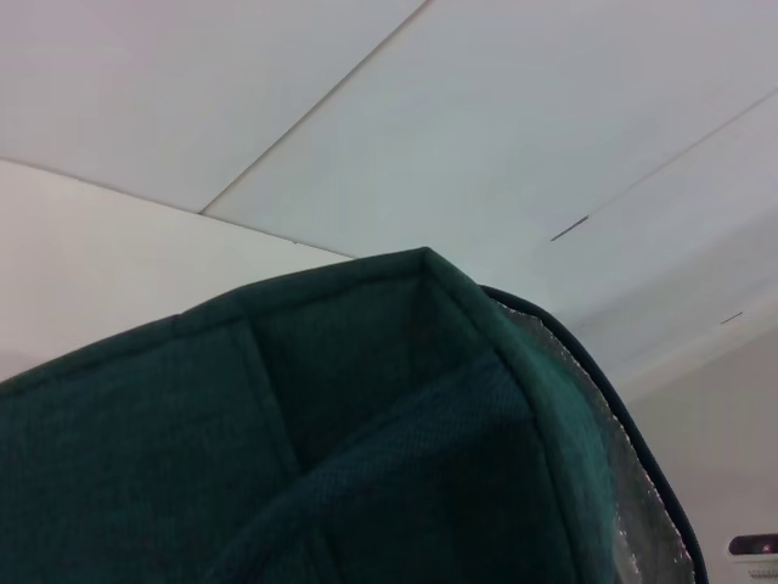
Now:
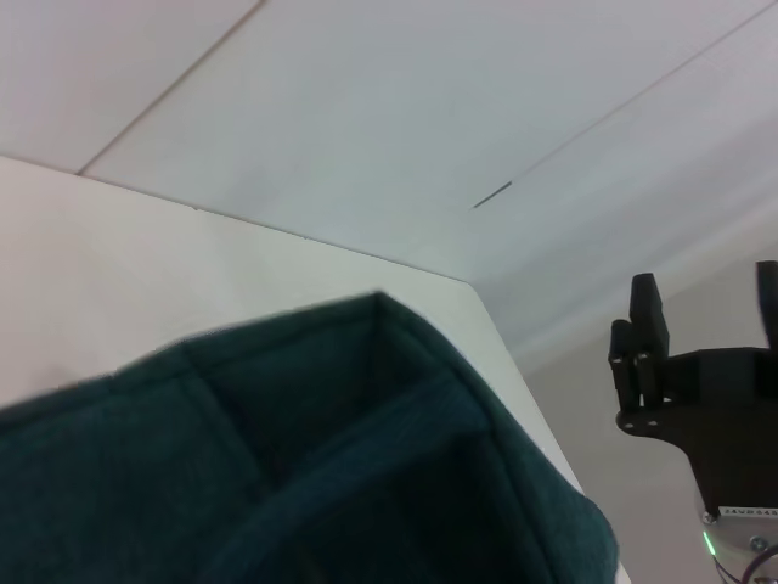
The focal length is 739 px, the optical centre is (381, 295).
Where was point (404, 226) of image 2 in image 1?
[483, 259]
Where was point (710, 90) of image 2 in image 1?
out of view
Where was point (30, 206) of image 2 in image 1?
[162, 240]
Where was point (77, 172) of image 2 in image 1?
[198, 211]
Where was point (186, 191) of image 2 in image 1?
[287, 227]
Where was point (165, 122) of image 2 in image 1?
[273, 168]
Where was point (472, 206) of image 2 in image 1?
[549, 239]
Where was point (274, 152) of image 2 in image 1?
[364, 192]
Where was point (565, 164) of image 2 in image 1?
[641, 200]
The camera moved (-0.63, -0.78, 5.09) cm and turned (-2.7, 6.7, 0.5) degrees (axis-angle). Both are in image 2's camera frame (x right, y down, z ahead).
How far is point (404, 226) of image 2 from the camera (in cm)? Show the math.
Match in image 1: (483, 259)
Lens distortion: small
Without the rotation = (483, 259) rotated by (2.7, -6.7, -0.5) degrees = (396, 224)
Parallax in x = 396 - 404 = -8 px, too small to triangulate
Depth by eye ≈ 69.1 cm
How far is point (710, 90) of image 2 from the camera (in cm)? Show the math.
Match in image 1: out of view, so can't triangulate
Depth by eye ≈ 70.1 cm
